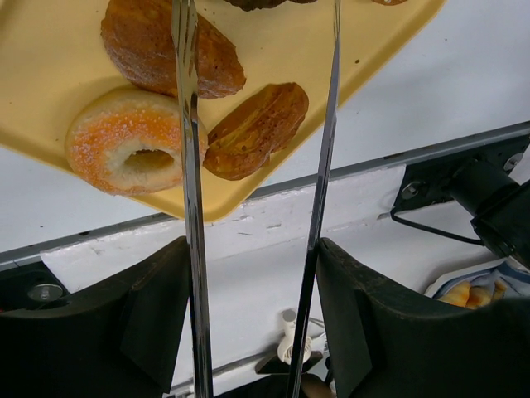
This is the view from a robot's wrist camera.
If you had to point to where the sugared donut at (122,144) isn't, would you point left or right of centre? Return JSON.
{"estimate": "right"}
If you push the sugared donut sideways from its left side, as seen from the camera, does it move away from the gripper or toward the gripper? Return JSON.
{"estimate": "toward the gripper"}
